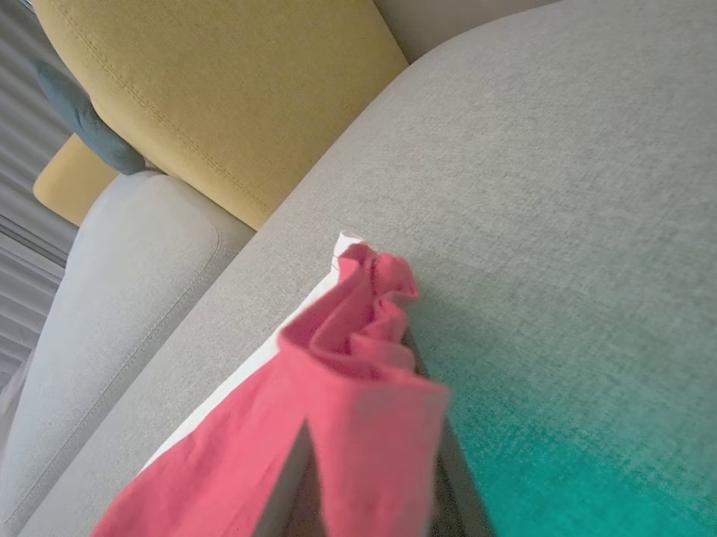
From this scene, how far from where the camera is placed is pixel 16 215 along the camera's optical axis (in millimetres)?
2813

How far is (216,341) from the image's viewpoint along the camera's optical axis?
0.253 meters

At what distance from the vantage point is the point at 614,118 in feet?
0.519

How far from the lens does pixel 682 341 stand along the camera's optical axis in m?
0.097

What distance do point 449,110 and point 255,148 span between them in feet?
0.864

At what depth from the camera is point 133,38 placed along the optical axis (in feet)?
1.187

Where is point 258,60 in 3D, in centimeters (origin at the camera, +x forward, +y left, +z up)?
(41.5, 10.7, 22.3)

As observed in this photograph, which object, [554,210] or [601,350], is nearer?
[601,350]

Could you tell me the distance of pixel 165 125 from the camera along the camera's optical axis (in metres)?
0.411

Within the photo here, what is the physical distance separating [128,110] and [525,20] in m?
0.392

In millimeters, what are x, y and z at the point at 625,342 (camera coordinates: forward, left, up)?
(106, -81, -22)

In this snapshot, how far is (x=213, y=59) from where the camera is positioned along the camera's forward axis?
39.4 cm

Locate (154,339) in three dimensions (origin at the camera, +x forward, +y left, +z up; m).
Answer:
(0.493, 0.272, -0.096)

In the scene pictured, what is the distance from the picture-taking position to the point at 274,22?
41.1cm

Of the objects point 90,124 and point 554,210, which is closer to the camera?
point 554,210

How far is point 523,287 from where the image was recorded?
0.136 meters

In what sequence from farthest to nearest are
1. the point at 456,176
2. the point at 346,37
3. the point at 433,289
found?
the point at 346,37 → the point at 456,176 → the point at 433,289

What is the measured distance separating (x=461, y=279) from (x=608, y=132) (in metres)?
0.089

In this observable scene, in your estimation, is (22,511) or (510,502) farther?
(22,511)

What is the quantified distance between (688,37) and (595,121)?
0.059 meters

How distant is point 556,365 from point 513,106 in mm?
158

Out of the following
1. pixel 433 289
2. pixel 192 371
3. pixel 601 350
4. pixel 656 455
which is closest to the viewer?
pixel 656 455

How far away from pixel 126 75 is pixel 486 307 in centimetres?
41.6
